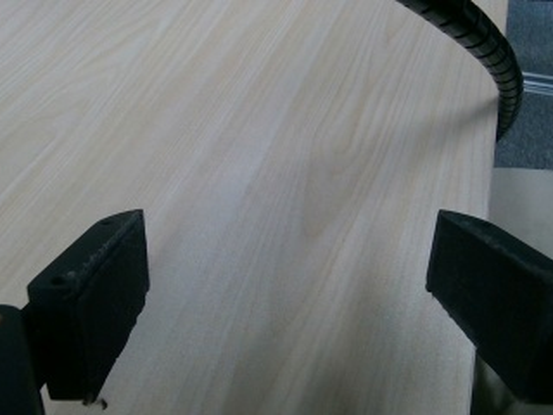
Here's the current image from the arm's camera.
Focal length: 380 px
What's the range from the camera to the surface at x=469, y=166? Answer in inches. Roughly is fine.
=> 7 inches
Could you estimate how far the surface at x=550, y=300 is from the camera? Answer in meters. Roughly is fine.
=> 0.07 meters
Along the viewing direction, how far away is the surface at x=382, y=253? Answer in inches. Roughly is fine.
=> 6 inches
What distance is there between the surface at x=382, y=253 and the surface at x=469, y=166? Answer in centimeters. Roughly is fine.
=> 7 centimeters
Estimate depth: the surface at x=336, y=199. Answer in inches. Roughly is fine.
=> 7 inches
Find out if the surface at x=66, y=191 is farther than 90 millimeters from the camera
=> yes
